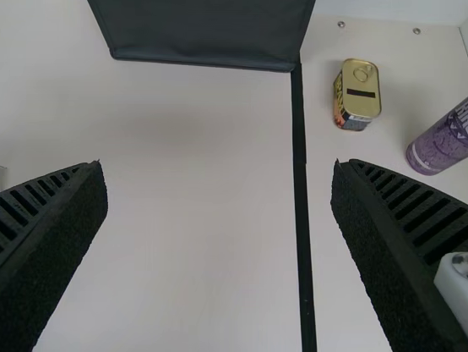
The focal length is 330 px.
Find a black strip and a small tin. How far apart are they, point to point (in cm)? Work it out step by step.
Black strip: at (297, 102), depth ≈ 51.9 cm
Small tin: at (357, 100), depth ≈ 47.5 cm
Difference across the image ≈ 7.9 cm
Depth difference = 51.9 - 47.5 = 4.4 cm
Straight-line distance = √(difference across the image² + depth difference²) = √(7.9² + 4.4²) = 9.0 cm
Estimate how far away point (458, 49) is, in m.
0.595
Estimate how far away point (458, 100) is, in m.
0.546
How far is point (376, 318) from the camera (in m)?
0.397
